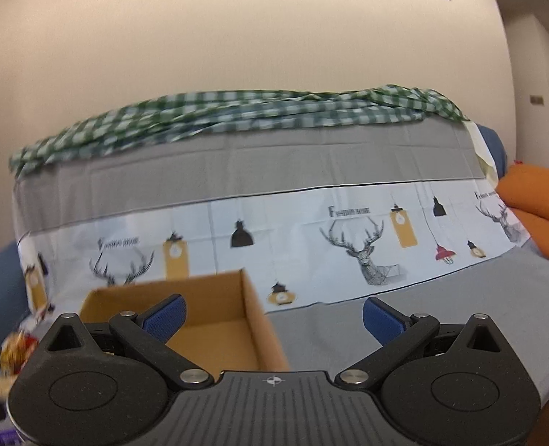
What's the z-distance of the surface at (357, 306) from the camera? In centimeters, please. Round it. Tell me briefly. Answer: The surface at (357, 306) is at a depth of 52 cm.
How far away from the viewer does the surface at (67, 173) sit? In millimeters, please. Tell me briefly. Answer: The camera sees the surface at (67, 173) at a depth of 567 mm.
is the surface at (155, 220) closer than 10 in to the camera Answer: Nope
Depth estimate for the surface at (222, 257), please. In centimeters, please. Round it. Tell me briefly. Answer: The camera is separated from the surface at (222, 257) by 64 cm.
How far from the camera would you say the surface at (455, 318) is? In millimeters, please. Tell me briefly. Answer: The distance between the lens and the surface at (455, 318) is 428 mm.
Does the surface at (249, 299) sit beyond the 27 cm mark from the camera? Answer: Yep
